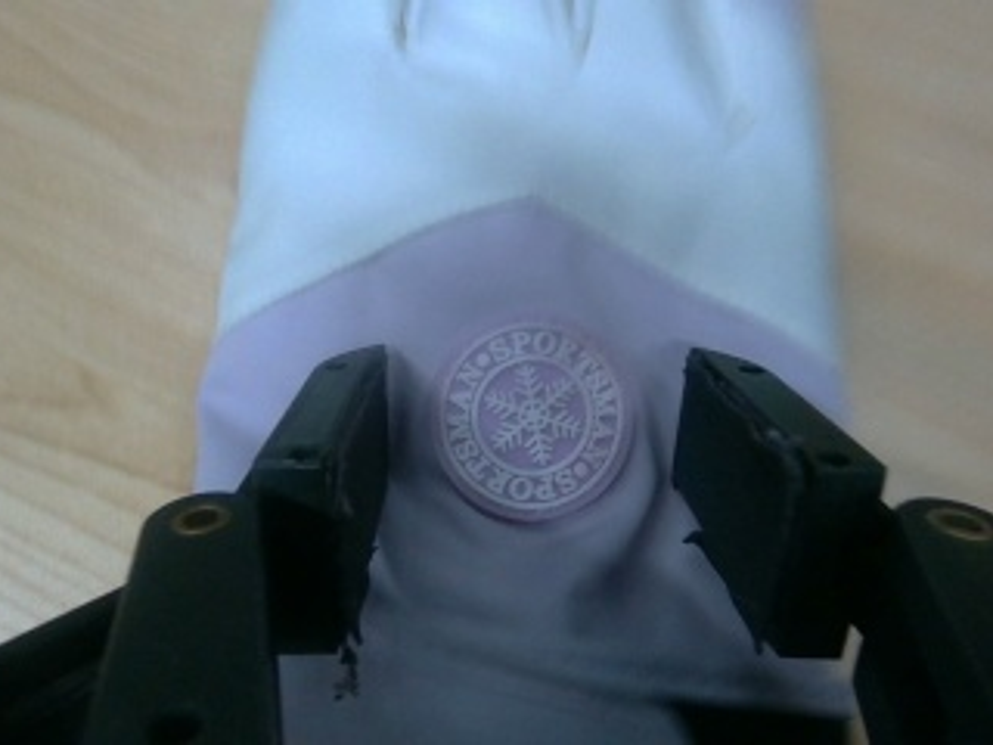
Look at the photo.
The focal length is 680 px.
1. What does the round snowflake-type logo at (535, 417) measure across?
1.2 in
